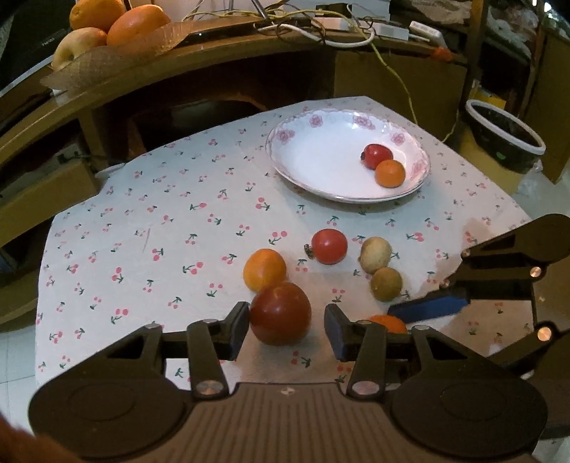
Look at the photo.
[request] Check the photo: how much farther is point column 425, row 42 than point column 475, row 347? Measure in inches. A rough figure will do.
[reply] Along the viewing axis, point column 425, row 42 lies beyond point column 475, row 347 by 13 inches.
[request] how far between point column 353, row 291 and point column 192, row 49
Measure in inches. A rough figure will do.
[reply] The real-world distance between point column 353, row 291 and point column 192, row 49 is approximately 14 inches.
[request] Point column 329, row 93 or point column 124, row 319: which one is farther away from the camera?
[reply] Of point column 329, row 93 and point column 124, row 319, the one with the larger depth is point column 329, row 93.
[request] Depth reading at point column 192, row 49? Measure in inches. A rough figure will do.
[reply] Point column 192, row 49 sits 11 inches from the camera.
